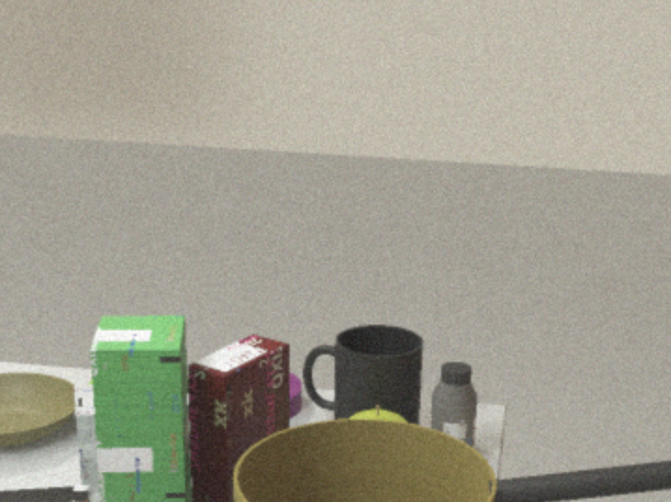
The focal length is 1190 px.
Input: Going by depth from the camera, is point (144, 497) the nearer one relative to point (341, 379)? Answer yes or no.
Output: yes
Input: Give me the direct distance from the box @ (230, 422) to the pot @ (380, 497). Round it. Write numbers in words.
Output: fifteen centimetres
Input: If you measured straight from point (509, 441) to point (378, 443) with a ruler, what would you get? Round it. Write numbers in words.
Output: one hundred eighty-eight centimetres
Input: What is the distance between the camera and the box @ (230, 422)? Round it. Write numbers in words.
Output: ninety-six centimetres
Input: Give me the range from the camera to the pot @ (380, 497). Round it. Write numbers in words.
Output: one hundred one centimetres
